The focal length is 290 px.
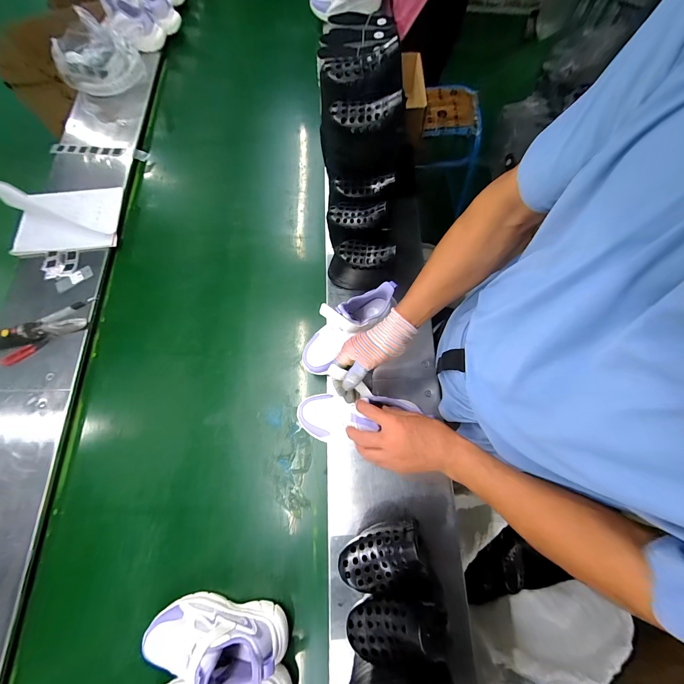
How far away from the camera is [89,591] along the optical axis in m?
0.547

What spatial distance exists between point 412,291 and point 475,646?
1017 mm

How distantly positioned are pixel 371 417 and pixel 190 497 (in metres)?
0.440

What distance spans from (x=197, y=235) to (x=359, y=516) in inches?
30.48

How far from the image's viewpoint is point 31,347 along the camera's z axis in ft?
2.187

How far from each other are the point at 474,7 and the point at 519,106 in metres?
0.842

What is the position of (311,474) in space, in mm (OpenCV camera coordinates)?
(-62, 272, 590)

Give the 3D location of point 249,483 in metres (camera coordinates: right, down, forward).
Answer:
(-0.193, 0.295, 0.600)

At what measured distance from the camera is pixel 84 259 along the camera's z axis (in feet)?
2.419

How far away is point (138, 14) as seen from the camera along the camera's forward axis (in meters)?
0.917

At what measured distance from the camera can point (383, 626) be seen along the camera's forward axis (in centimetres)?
37.6

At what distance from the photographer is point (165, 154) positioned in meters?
0.892

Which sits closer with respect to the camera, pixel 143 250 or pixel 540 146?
pixel 540 146

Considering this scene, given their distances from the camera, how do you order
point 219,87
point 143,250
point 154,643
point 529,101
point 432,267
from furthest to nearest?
point 529,101 → point 219,87 → point 143,250 → point 154,643 → point 432,267

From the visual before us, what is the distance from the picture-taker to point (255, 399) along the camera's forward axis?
25.57 inches

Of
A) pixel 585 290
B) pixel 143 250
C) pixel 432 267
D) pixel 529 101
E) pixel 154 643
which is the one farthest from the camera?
pixel 529 101

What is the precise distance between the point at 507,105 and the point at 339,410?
1.964 meters

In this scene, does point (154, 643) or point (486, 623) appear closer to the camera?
point (154, 643)

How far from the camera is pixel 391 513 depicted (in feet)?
1.773

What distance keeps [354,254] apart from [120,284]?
626 millimetres

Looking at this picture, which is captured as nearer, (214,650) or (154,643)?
(214,650)

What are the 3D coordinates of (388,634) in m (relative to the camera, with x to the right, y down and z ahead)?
(0.060, 0.375, 0.370)

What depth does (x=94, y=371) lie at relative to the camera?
26.35 inches
